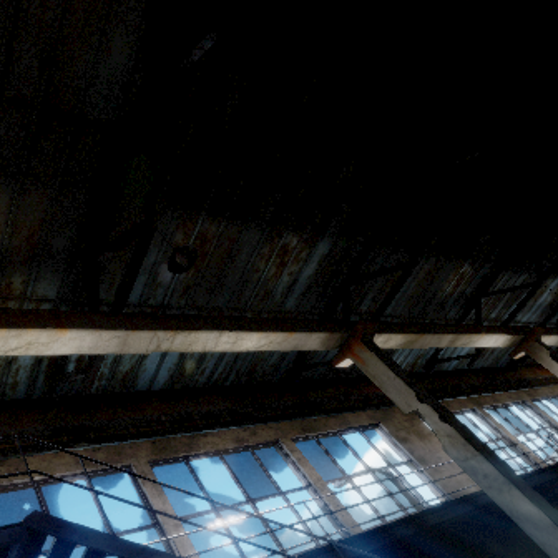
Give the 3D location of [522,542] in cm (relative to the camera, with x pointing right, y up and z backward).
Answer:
(583, -653, -1385)

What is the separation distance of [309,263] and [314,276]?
526mm

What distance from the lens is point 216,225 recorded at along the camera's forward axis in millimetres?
10188

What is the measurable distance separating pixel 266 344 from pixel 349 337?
7.82 ft

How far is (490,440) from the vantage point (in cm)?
1814

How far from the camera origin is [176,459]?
10.3 meters

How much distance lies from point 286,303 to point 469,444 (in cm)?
493

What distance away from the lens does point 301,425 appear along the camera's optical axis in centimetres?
1347

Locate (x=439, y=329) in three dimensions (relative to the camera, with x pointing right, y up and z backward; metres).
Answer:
(4.02, -1.41, -14.84)

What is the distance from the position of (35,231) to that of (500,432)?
55.1 ft

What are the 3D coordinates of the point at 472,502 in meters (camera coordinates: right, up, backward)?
(3.26, -3.92, -9.68)

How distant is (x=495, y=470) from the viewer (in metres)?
9.67

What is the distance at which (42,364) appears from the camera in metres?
9.36

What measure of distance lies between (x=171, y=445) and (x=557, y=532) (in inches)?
263

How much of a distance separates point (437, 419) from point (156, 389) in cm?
586

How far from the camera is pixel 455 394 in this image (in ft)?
64.4

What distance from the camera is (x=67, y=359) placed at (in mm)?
9470

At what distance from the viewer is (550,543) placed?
29.6 ft
